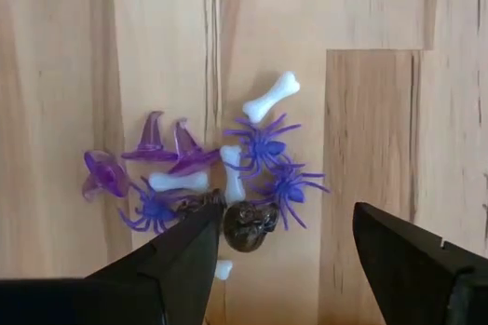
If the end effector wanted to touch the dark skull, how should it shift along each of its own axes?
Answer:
0.6 inches to the left; 0.5 inches down; 0.5 inches forward
